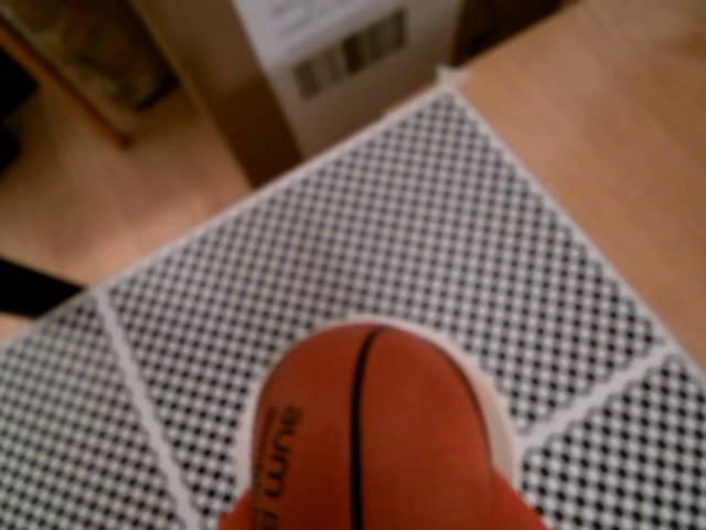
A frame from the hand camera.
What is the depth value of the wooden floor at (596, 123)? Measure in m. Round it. 0.25 m
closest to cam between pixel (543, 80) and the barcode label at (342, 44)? pixel (543, 80)
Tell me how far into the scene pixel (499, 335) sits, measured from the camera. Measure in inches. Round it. 8 in
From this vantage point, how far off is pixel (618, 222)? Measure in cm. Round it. 23 cm
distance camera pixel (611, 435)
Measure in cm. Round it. 19 cm
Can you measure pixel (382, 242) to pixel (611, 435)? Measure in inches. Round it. 6 in
